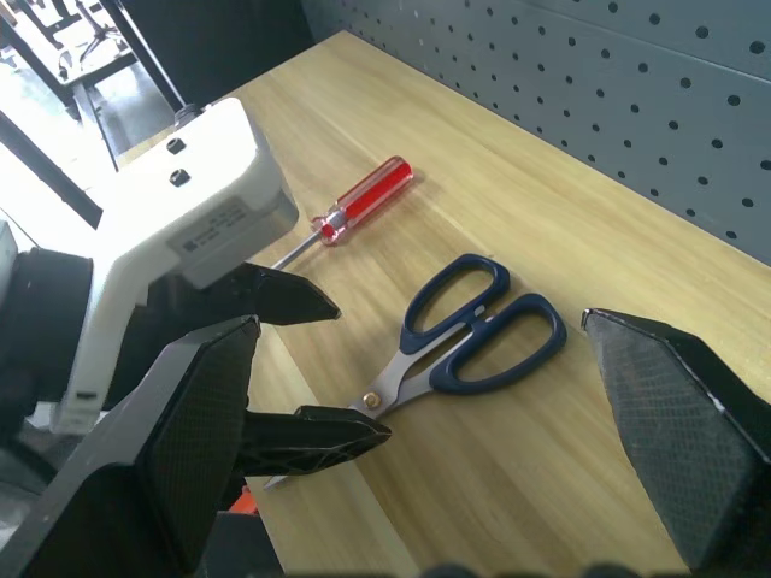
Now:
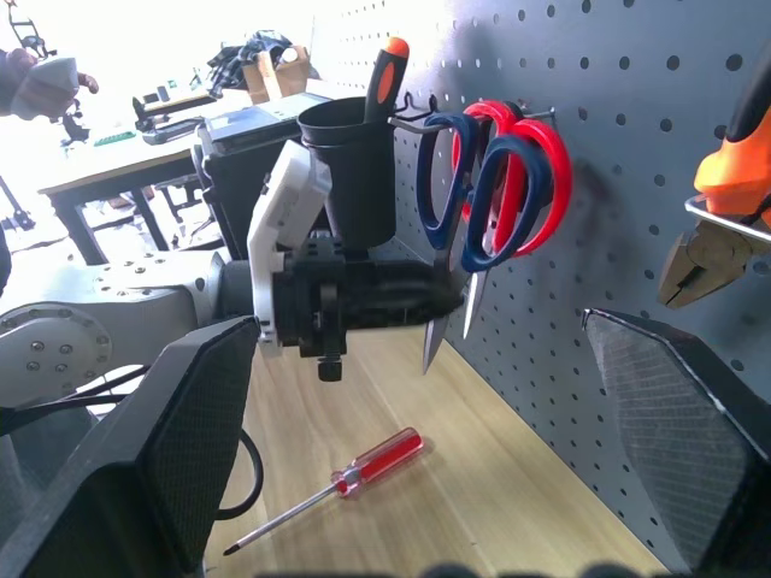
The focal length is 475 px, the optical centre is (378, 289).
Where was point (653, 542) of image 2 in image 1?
[694, 210]
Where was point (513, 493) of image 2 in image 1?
[526, 200]
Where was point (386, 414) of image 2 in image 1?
[361, 157]
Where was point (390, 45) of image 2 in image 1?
out of view
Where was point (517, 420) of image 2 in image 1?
[516, 131]
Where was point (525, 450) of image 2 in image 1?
[532, 158]
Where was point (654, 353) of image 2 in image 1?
on the gripper
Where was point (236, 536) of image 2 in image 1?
hidden
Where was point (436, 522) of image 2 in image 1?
[444, 245]
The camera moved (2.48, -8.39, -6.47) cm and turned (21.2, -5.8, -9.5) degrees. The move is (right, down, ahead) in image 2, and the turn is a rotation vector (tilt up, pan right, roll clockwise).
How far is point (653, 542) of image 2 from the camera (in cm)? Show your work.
In image 1: (694, 210)
Lens distortion: small
Without the rotation = (694, 210) rotated by (-21.2, 5.8, 9.5) degrees = (774, 452)
Parallax in x = 774 − 653 = 121 px
Pixels from centre = 774 − 378 = 396 px
Depth = (focal length × move right − pixels from centre × move ahead) / parallax = (475 × 2.48 − 396 × (-6.47)) / 121 = (1178 − (-2562.12)) / 121 = 3740.12 / 121 = 30.9 cm
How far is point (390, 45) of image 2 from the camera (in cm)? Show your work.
In image 1: out of view, so can't triangulate
Estimated depth ≈ 35.3 cm
